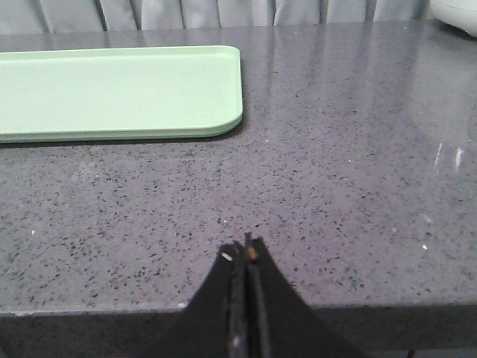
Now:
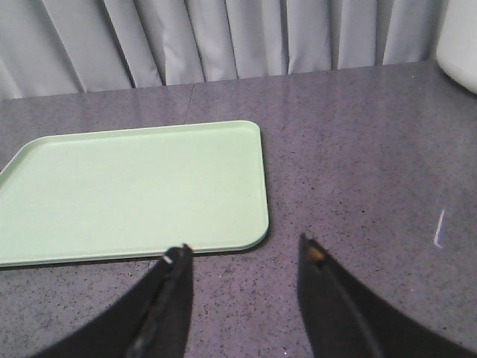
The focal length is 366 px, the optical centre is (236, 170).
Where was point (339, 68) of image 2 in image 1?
[328, 22]
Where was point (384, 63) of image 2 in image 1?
[376, 19]
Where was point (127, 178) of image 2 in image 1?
[81, 84]
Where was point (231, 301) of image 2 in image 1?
[189, 178]
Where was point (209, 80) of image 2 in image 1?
[188, 27]
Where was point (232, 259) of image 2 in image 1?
[196, 145]
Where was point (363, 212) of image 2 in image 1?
[354, 112]
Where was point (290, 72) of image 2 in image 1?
[276, 22]
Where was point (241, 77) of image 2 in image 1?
[223, 26]
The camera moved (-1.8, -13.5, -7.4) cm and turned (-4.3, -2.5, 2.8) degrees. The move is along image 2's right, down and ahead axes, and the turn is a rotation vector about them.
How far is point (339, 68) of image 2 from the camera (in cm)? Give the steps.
Same point in image 1: (328, 22)
Lens distortion: small
Corrected for the turn = (328, 22) rotated by (4.3, 2.5, -2.8) degrees = (340, -18)
Disparity in y = -18 - 68 = -86 px
Pixels from centre = -18 - 170 = -188 px
Depth = (focal length * move down - pixels from centre * move ahead) / disparity = (366 * (-13.5) - (-188) * (-7.4)) / (-86) = (-4941 - 1391.2) / (-86) = -6332.2 / (-86) = 73.6 cm
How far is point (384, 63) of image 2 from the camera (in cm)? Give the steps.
Same point in image 1: (376, 19)
Lens distortion: small
Corrected for the turn = (376, 19) rotated by (4.3, 2.5, -2.8) degrees = (391, -25)
Disparity in y = -25 - 63 = -88 px
Pixels from centre = -25 - 170 = -195 px
Depth = (focal length * move down - pixels from centre * move ahead) / disparity = (366 * (-13.5) - (-195) * (-7.4)) / (-88) = (-4941 - 1443) / (-88) = -6384 / (-88) = 72.5 cm
